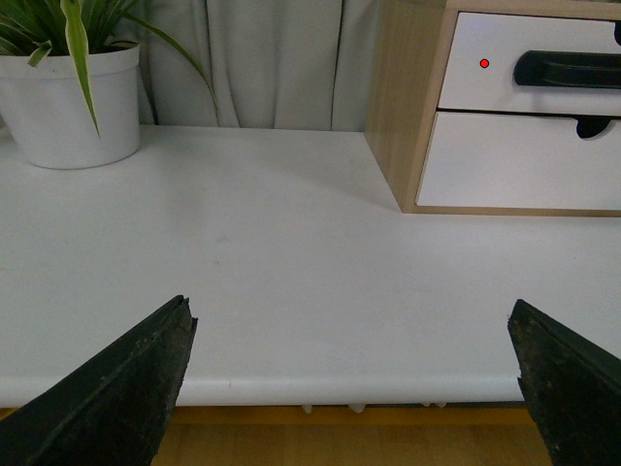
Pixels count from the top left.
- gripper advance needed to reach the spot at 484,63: 293 millimeters
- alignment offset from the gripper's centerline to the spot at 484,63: Right by 145 millimeters and up by 31 millimeters
